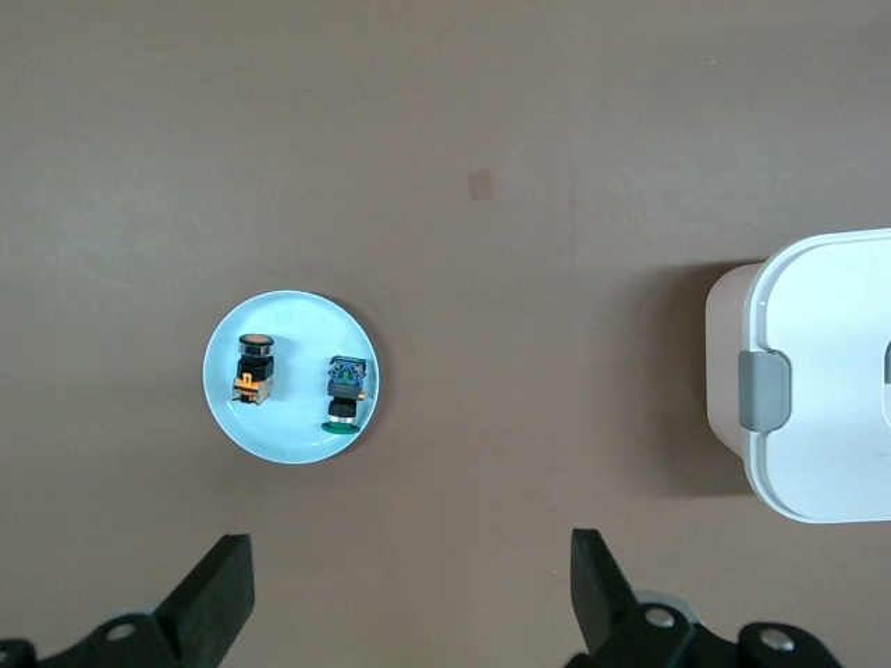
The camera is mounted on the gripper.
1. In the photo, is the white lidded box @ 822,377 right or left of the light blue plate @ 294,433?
right
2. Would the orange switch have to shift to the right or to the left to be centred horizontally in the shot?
right
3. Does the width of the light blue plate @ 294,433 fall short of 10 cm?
nope
